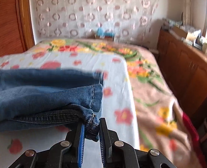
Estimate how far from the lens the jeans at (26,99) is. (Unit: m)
Roughly 0.139m.
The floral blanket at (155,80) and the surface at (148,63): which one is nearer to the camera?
The floral blanket at (155,80).
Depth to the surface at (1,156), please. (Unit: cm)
Roughly 13.1cm.
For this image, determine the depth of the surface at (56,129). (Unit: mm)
Roughly 201mm.
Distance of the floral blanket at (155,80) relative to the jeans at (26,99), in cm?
Roughly 83.5cm.
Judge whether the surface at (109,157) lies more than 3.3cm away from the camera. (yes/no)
Yes.
